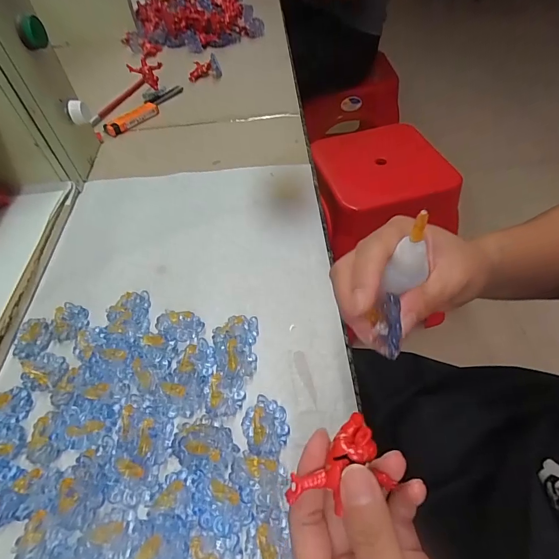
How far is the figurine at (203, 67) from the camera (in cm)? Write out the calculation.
Edge pixels: (188, 76), (221, 71)
Real size ~ 5.5 cm
Size in the image = sqrt((221 - 188)**2 + (76 - 71)**2) = 33 px
Focal length ~ 370 px
Distance = focal length * real size / size in the image = 370 * 5.5 / 33 = 61.7 cm
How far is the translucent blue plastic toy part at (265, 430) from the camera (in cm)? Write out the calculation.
Edge pixels: (263, 395), (263, 456)
Real size ~ 4.1 cm
Size in the image = 456 - 395 = 61 px
Distance = focal length * real size / size in the image = 370 * 4.1 / 61 = 24.9 cm
